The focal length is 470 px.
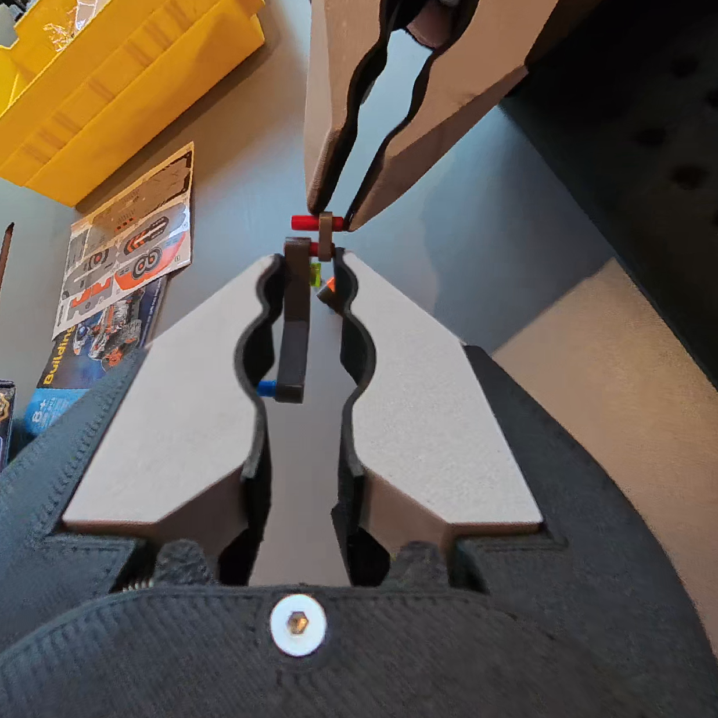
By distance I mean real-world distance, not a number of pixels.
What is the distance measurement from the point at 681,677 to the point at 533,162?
205mm

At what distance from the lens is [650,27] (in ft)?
0.597

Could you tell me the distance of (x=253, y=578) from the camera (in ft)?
0.724

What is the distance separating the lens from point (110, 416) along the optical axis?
78 mm

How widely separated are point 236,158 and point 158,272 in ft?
0.342

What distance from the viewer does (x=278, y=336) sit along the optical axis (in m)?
0.245

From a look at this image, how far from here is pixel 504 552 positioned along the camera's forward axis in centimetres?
6.7

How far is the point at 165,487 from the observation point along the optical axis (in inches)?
2.72

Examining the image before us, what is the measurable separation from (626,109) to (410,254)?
0.336 feet

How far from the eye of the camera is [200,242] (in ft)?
1.044

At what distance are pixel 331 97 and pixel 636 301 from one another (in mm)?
132

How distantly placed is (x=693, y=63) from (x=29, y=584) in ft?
0.786

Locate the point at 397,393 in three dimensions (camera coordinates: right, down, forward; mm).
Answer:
(6, 5, 87)

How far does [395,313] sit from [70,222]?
468 mm

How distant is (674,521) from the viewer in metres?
0.159

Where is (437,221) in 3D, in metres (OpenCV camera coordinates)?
(0.038, -0.070, 0.229)

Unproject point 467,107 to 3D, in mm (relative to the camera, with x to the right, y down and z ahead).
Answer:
(29, -69, 121)

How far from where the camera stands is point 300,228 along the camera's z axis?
0.450ft
